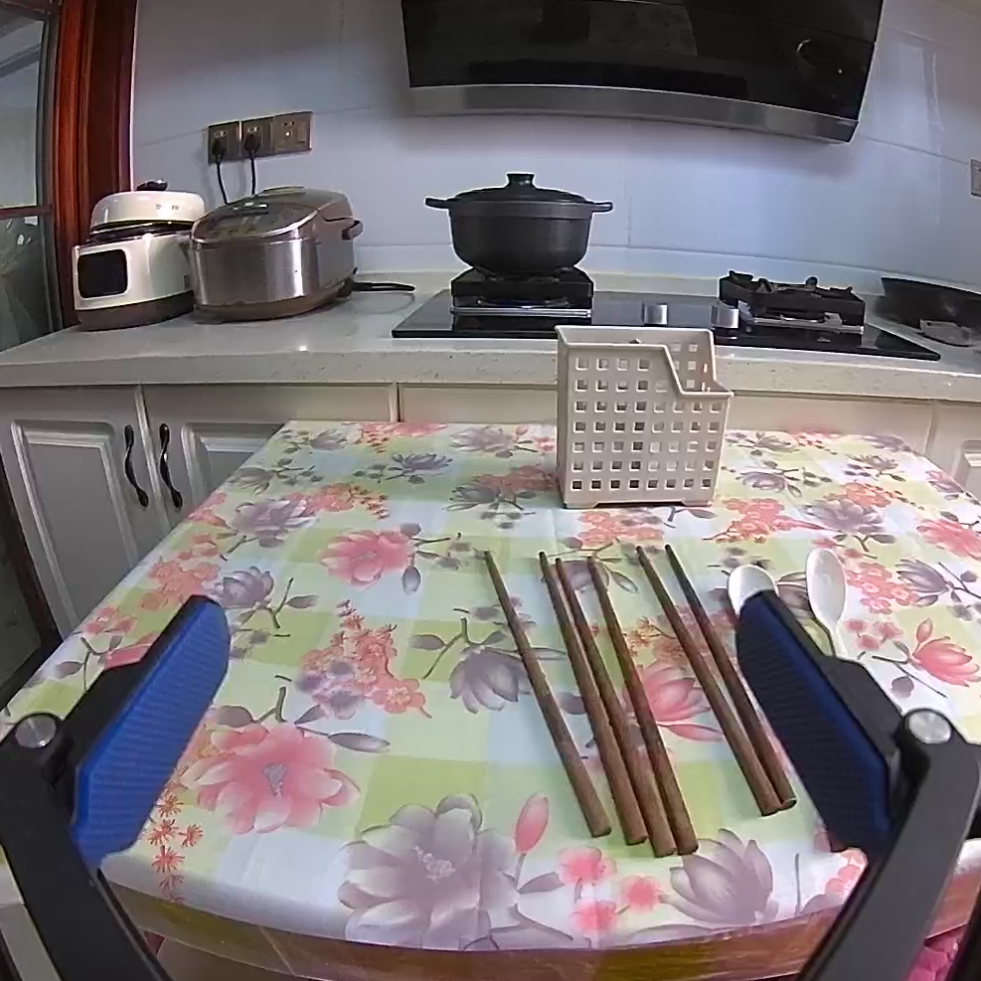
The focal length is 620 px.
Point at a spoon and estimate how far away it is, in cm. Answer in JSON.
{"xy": [825, 574], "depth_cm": 38.3}
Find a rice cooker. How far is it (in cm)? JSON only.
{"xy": [129, 265], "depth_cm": 92.4}
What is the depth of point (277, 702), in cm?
30.8
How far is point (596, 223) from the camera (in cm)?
119.9
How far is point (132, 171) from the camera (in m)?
1.22
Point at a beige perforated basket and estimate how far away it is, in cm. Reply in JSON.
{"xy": [643, 405], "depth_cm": 49.8}
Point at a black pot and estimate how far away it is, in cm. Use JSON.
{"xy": [522, 230], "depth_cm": 86.0}
